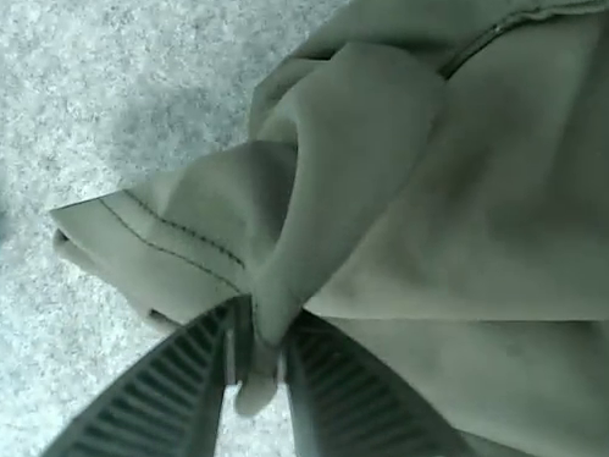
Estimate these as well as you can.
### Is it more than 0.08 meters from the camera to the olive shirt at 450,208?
Yep

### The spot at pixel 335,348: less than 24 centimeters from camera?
Yep

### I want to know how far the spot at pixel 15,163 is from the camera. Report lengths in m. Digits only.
0.16

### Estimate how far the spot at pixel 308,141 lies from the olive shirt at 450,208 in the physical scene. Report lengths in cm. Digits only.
4

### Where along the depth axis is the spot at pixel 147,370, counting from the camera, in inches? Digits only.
4

